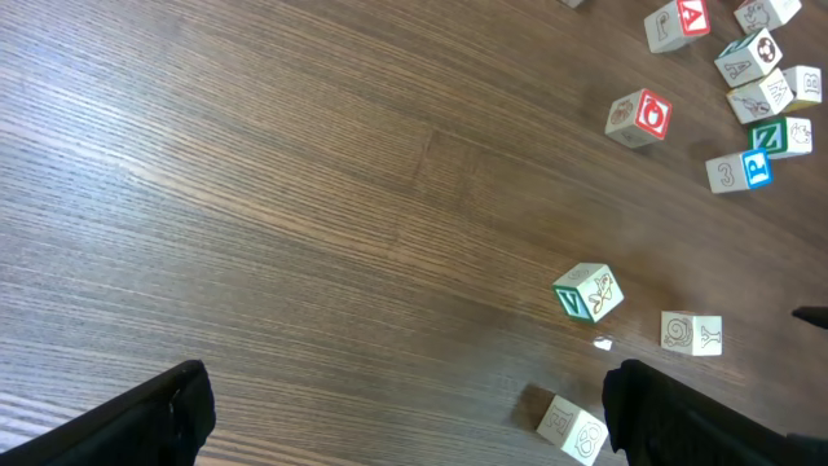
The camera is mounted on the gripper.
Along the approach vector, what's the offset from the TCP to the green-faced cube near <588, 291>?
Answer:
16.8 cm
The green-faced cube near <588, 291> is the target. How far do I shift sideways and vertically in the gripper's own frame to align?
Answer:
11.9 cm right; 8.8 cm down
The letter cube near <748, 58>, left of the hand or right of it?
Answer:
Right
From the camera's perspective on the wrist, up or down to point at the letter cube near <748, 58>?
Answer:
Up
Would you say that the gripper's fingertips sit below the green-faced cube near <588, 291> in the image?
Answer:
Yes
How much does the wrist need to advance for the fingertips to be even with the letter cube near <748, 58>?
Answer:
30.8 cm
